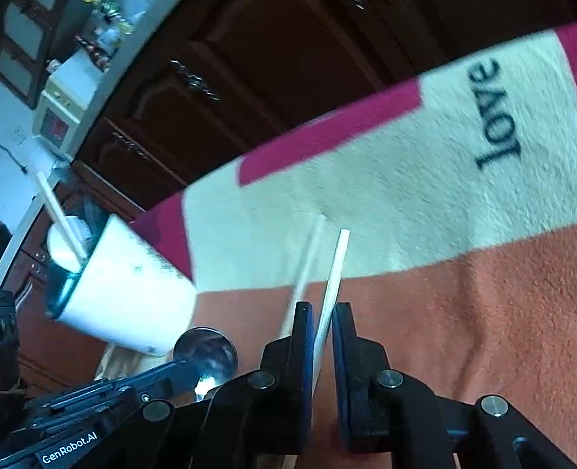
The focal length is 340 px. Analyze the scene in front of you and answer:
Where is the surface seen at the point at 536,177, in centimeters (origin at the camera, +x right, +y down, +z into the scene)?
(11.4, -2.6, 12.4)

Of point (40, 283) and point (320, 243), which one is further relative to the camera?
point (40, 283)

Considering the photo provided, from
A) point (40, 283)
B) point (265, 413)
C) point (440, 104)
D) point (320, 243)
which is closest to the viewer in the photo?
point (265, 413)

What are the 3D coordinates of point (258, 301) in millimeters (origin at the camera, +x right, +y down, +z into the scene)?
(-22, 50, 250)

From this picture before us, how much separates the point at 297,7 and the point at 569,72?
515mm

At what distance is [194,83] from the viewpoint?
0.706 metres

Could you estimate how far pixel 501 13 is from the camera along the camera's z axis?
0.372 metres

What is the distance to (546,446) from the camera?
0.150ft

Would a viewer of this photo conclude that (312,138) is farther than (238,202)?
No

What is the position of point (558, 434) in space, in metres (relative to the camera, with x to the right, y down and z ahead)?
(0.100, 0.078, 0.080)

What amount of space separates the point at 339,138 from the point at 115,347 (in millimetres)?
416

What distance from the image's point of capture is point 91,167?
3.840 feet

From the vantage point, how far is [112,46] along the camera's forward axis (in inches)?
39.09

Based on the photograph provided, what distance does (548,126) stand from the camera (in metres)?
0.117

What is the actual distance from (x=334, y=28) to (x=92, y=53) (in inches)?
41.13

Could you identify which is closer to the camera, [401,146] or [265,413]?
[265,413]

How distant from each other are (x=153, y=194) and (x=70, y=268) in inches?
37.67

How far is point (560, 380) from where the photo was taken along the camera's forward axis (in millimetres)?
91

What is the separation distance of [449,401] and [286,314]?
156 millimetres

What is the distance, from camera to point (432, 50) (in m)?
0.483

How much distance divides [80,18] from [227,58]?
1108mm

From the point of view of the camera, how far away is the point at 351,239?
0.670 ft

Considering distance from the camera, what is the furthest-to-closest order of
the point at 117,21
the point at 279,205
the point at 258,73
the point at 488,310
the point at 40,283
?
the point at 40,283
the point at 117,21
the point at 258,73
the point at 279,205
the point at 488,310
